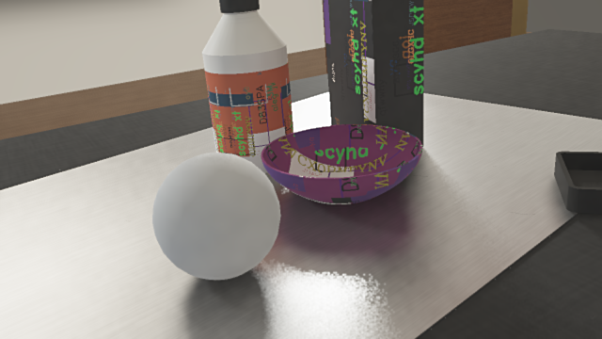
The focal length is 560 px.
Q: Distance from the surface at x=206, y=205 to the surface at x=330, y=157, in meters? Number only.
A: 0.188
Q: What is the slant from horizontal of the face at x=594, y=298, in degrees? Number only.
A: 0
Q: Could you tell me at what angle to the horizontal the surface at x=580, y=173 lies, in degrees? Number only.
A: 2
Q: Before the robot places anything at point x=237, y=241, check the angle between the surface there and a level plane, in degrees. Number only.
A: 90
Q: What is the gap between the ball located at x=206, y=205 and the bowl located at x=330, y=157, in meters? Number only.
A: 0.037
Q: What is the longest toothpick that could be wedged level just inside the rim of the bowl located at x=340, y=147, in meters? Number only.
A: 0.109
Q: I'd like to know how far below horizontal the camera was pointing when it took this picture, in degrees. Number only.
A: 21
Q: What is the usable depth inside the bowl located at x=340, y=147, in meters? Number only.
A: 0.028
